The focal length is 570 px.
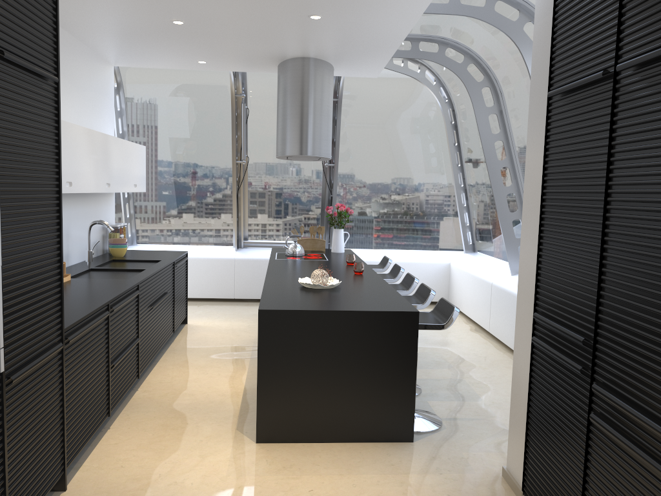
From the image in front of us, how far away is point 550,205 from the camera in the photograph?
275 centimetres

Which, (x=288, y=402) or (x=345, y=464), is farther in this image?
(x=288, y=402)

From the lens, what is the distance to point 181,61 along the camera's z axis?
599cm

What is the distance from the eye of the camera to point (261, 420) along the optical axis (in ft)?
11.8

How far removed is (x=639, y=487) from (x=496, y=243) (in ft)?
19.2

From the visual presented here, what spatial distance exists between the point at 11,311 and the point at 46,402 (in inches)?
24.1

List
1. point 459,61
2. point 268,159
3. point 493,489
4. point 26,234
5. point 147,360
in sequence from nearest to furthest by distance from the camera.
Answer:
1. point 26,234
2. point 493,489
3. point 147,360
4. point 459,61
5. point 268,159

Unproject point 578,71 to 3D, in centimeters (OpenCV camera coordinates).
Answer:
(108, -77, 250)

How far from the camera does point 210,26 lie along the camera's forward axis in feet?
15.3

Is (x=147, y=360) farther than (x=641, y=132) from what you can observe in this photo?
Yes

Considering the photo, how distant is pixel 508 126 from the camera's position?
20.3 feet

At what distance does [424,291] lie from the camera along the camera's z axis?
458 cm

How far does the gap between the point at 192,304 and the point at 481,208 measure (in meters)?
4.17

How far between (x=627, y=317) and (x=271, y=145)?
6.38m

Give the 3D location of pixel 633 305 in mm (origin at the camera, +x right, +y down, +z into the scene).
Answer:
(1086, 205, 2051)

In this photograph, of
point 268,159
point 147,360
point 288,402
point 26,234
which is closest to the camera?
point 26,234

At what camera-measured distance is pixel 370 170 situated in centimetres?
816

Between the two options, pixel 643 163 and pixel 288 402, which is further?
pixel 288 402

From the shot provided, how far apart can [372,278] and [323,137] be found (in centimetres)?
171

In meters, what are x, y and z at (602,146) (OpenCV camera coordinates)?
(1.09, -0.41, 2.29)

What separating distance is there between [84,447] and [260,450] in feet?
3.48

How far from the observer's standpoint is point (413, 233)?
28.1 ft

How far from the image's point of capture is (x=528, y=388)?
2.95 meters
